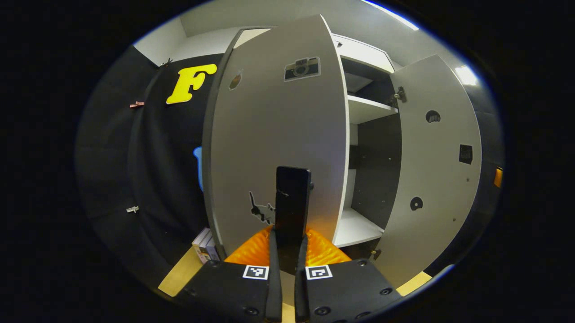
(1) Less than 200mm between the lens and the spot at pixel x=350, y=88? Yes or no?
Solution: No
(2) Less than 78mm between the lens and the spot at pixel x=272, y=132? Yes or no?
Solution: No
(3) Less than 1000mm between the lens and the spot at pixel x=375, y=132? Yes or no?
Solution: Yes
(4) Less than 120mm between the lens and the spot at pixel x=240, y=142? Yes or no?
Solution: No
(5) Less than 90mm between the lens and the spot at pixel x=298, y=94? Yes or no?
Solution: No
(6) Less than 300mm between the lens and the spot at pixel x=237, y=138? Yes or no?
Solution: Yes
